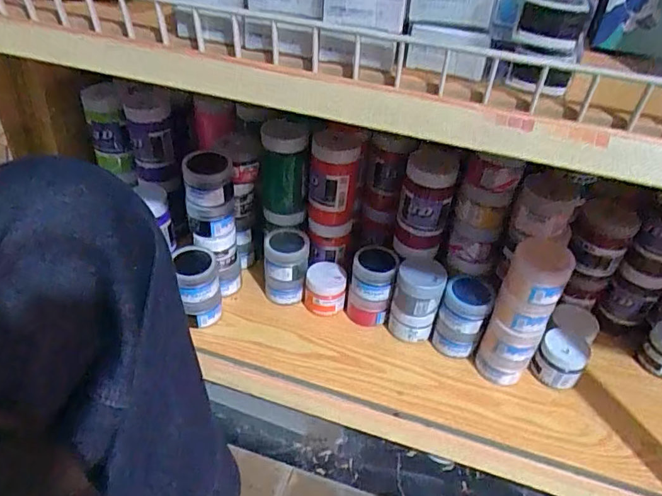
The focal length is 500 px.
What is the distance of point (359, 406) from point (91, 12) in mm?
488

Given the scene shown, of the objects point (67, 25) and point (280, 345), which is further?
point (280, 345)

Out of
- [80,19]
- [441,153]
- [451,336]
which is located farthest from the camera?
[451,336]

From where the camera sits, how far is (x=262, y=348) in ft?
2.150

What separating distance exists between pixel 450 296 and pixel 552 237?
13.3 cm

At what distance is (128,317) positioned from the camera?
1.049 feet

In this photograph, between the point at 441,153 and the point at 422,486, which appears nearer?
the point at 441,153

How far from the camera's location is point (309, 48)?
363mm

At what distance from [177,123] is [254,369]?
0.347 metres

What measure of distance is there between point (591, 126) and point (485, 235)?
29.3 centimetres

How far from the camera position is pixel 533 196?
54.3 cm

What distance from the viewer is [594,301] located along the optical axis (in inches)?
25.97

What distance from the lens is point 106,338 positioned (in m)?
0.313

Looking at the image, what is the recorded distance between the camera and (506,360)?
1.929 feet

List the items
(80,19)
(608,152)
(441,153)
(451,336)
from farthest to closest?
(451,336) > (441,153) > (80,19) > (608,152)

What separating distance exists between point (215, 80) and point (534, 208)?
14.43 inches

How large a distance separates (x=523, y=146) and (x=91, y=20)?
35.2 cm

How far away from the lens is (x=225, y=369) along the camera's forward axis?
0.641 m

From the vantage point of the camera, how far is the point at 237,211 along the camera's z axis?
706mm

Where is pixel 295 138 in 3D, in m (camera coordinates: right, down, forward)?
(-0.043, -0.135, 0.615)

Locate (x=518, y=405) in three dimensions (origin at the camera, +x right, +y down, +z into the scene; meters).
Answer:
(0.225, 0.189, 0.598)

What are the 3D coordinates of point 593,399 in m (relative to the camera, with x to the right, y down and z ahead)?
(0.321, 0.185, 0.609)

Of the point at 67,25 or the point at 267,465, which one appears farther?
the point at 267,465
